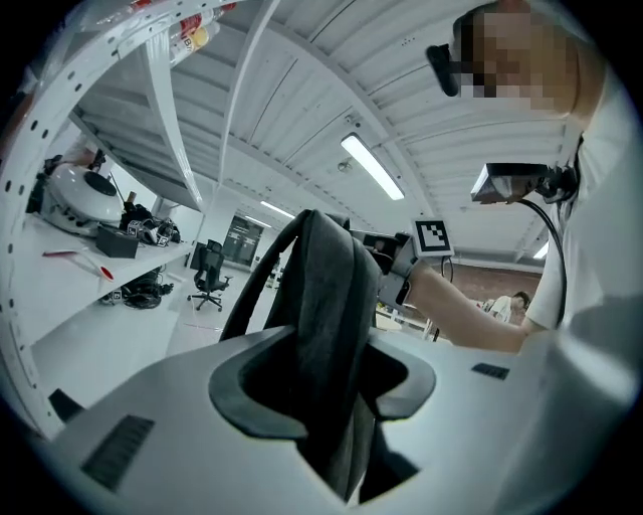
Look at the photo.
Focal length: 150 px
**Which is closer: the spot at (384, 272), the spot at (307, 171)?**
the spot at (384, 272)

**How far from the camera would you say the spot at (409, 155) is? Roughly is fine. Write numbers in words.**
one hundred sixty-three centimetres

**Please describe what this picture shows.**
A wide-angle view shows dark material held between the gripper's jaws in a white-ceilinged room, with a person on the right and metal shelving holding various items on the left.

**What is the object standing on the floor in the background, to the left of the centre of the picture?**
A black office chair

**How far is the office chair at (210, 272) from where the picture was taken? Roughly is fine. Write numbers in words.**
two hundred fifteen centimetres

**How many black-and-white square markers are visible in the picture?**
One

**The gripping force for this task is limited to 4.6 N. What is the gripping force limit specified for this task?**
4.6 N

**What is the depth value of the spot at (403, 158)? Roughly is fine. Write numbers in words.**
one hundred fifty-eight centimetres

